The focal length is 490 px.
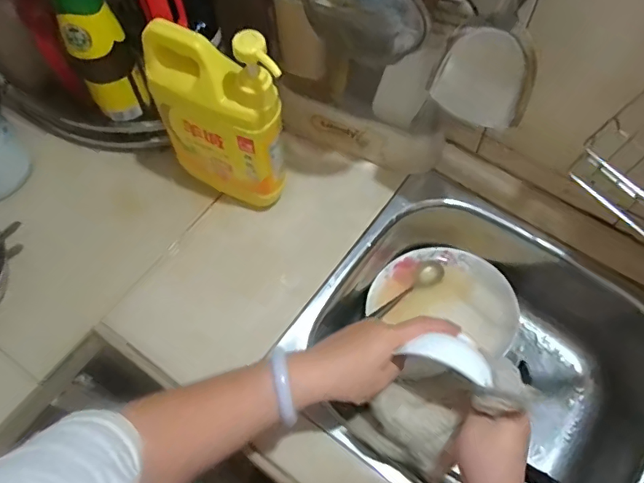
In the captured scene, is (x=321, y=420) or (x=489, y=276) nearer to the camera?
(x=321, y=420)

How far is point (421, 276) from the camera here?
2.399 feet

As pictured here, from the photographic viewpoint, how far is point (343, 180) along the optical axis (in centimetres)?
67.3

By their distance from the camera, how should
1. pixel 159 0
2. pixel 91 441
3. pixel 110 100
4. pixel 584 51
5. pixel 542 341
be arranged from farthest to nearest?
pixel 542 341 > pixel 110 100 > pixel 159 0 > pixel 584 51 > pixel 91 441

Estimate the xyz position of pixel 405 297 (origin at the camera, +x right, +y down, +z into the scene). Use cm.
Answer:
(12.8, 8.5, 73.2)

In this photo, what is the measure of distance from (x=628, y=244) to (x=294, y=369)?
445 millimetres

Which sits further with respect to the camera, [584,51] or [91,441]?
[584,51]

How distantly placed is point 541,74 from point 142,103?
497mm

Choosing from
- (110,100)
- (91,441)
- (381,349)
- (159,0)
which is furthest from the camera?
(110,100)

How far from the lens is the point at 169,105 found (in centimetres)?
55.4

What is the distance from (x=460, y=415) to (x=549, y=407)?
30.0 cm

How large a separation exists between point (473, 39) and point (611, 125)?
0.592ft

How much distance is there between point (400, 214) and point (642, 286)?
1.014 ft

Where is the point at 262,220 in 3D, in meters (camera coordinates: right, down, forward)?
(-0.081, -0.027, 0.670)

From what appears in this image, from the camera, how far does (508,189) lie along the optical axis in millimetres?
653

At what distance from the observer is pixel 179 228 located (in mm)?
648

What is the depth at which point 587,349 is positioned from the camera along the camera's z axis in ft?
2.487

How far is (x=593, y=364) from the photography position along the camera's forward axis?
739 mm

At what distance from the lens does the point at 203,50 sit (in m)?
0.481

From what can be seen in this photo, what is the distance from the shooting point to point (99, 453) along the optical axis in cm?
32.7

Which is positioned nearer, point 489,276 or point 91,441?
point 91,441

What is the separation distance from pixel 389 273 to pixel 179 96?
38.8 cm

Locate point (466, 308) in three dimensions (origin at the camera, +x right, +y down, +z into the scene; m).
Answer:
(0.215, 0.099, 0.711)
